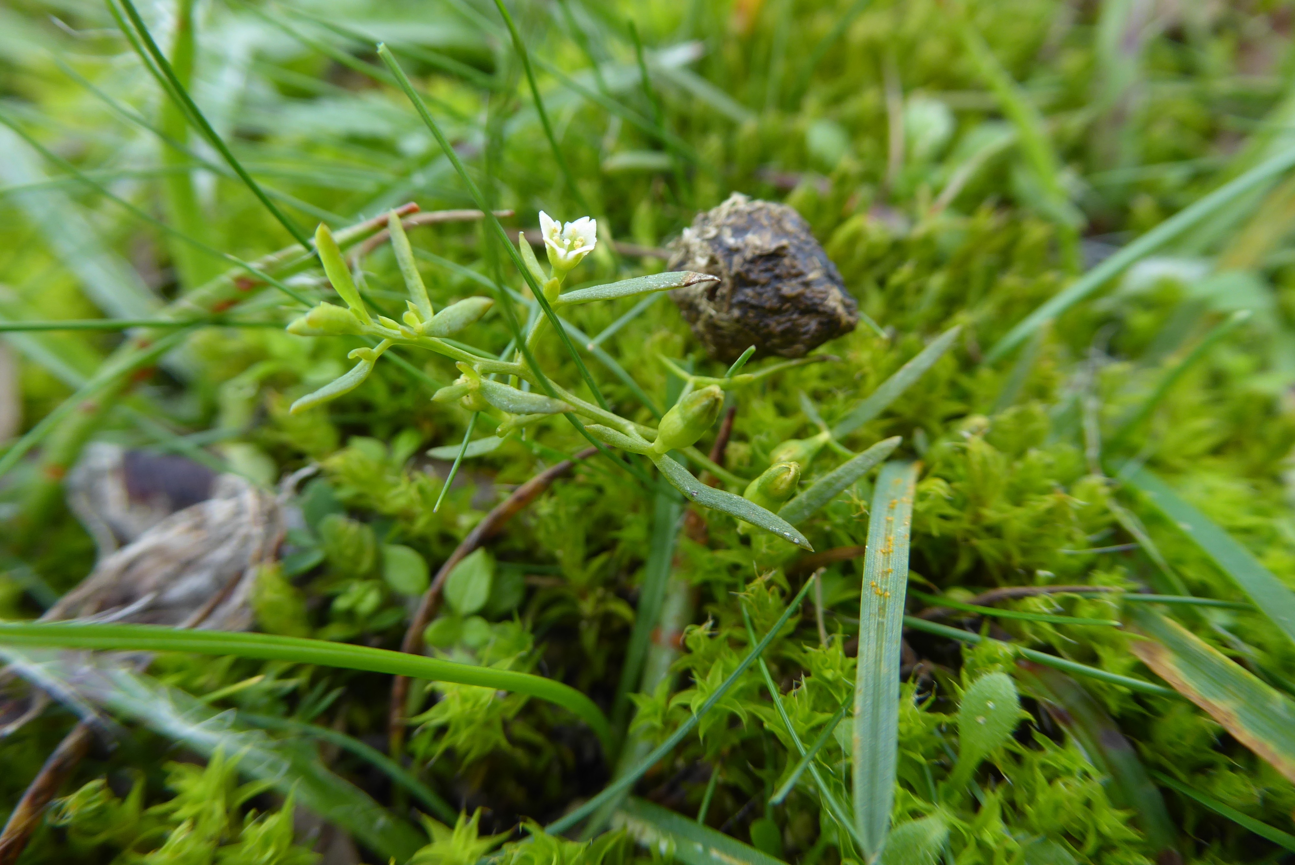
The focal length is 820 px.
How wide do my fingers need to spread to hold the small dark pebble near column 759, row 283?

1.2 centimeters

